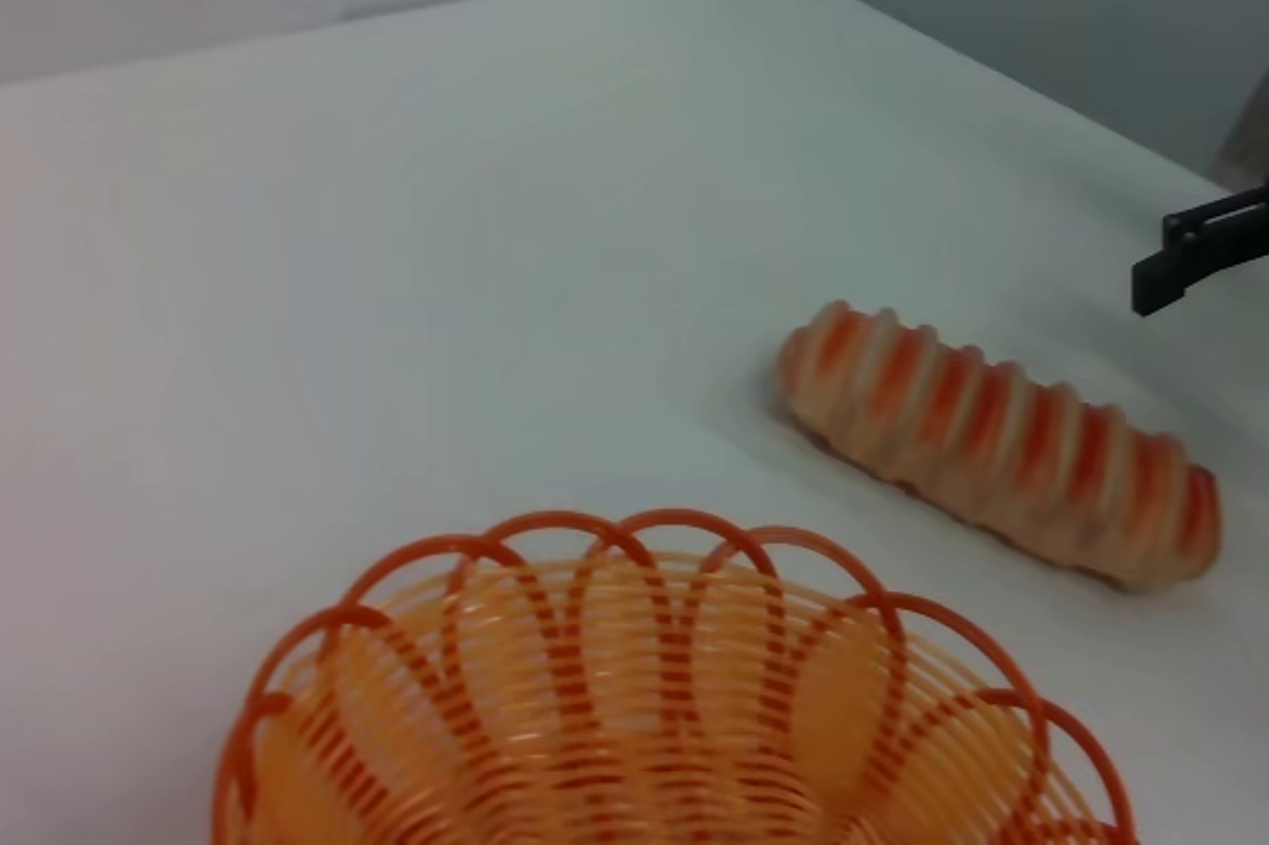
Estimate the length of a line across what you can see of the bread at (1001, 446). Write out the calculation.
Actual size ≈ 5.2 cm
Opposite edges: (968, 524), (1030, 380)
Size in pixels = sqrt((1030 - 968)^2 + (524 - 380)^2) = 157 px
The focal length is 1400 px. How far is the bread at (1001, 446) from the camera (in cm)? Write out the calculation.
Distance from the camera = focal length * actual size / size in pixels = 1400 * 5.2 / 157 = 46.4 cm
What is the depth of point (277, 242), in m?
0.46
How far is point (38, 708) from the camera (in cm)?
30.2
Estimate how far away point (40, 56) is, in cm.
47.4
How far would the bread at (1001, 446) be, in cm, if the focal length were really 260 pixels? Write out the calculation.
Distance from the camera = focal length * actual size / size in pixels = 260 * 5.2 / 157 = 8.6 cm
